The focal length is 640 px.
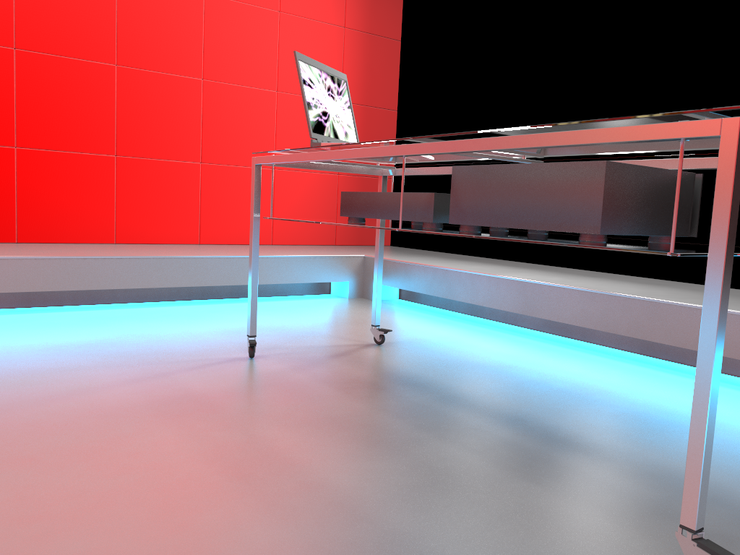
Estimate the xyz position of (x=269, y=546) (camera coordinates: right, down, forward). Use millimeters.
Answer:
(-155, 414, 986)

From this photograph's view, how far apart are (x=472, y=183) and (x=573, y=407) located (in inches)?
28.5

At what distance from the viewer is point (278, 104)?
13.7 ft

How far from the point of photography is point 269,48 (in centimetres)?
410

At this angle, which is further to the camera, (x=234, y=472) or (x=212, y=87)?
(x=212, y=87)

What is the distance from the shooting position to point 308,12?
4225 mm

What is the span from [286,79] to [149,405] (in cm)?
303

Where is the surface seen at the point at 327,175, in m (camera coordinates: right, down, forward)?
(-0.29, -0.71, 4.46)

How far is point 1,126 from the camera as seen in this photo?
3.29 m

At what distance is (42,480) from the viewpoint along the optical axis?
3.86 feet

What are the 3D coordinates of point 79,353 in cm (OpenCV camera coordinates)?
(-97, 25, 213)

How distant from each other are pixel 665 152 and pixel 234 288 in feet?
8.22

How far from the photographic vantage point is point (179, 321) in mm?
2772

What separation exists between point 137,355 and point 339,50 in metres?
2.96

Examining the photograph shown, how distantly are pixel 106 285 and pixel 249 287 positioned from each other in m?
1.09

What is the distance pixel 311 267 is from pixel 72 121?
1.52 metres

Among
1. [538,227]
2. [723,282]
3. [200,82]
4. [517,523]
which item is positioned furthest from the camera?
[200,82]

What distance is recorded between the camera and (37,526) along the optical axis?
3.32 ft

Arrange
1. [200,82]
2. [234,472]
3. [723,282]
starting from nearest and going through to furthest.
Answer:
[723,282] → [234,472] → [200,82]

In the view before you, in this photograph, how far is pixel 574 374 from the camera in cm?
217

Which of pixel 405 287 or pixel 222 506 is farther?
pixel 405 287

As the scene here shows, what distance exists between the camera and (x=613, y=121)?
1.04 meters

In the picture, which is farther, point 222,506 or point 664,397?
point 664,397
